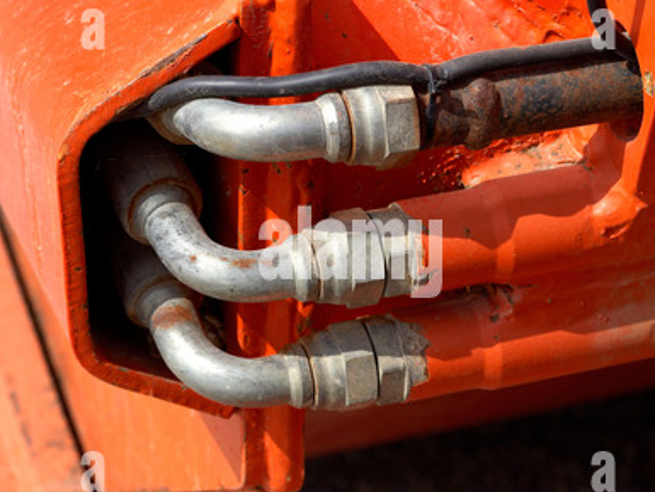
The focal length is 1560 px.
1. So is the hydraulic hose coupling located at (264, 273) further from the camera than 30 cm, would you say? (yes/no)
Yes
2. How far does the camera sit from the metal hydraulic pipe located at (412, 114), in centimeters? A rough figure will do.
Looking through the camera, the metal hydraulic pipe located at (412, 114) is about 65 cm away.
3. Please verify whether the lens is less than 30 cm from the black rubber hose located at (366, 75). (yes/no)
No
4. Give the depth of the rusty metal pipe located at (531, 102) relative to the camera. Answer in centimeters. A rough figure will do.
In camera coordinates, the rusty metal pipe located at (531, 102) has a depth of 67 cm.
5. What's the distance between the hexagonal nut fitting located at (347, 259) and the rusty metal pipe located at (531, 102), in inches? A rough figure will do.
The hexagonal nut fitting located at (347, 259) and the rusty metal pipe located at (531, 102) sit about 4 in from each other.
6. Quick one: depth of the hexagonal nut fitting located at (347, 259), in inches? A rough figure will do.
The distance from the camera to the hexagonal nut fitting located at (347, 259) is 26 in.
